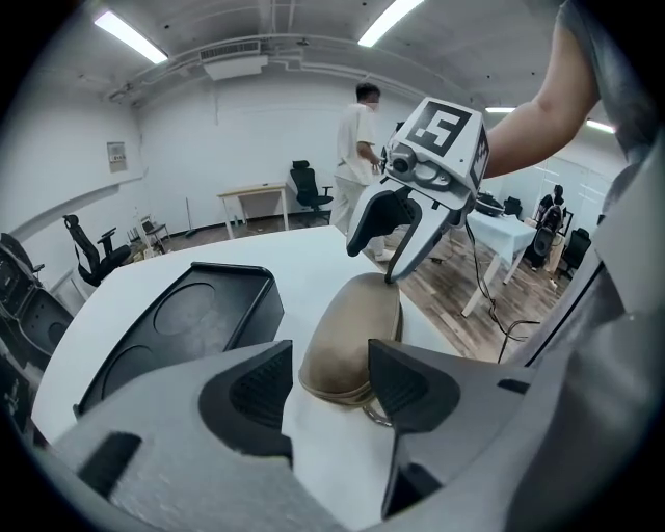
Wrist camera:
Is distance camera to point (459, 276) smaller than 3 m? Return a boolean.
True

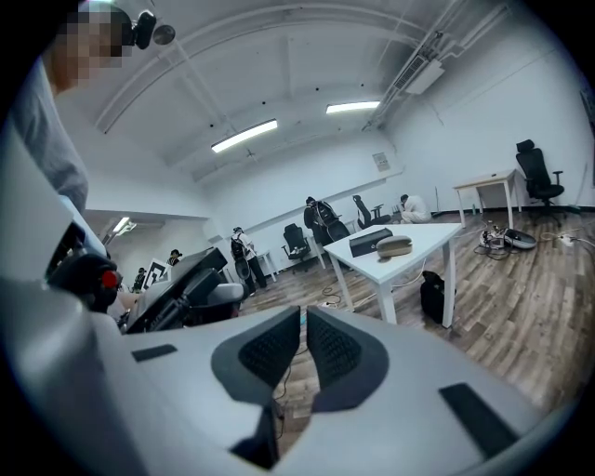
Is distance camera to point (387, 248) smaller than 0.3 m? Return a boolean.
False

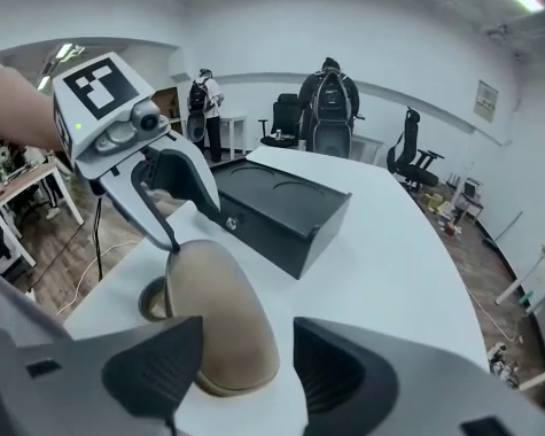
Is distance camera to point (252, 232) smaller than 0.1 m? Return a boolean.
False

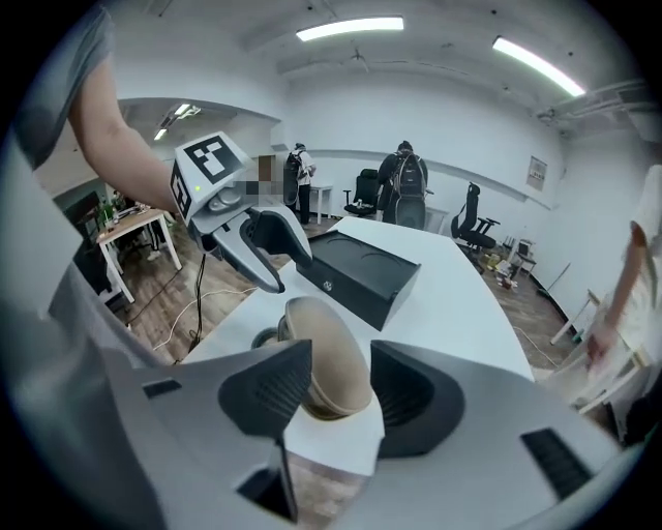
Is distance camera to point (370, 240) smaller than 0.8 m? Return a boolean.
True

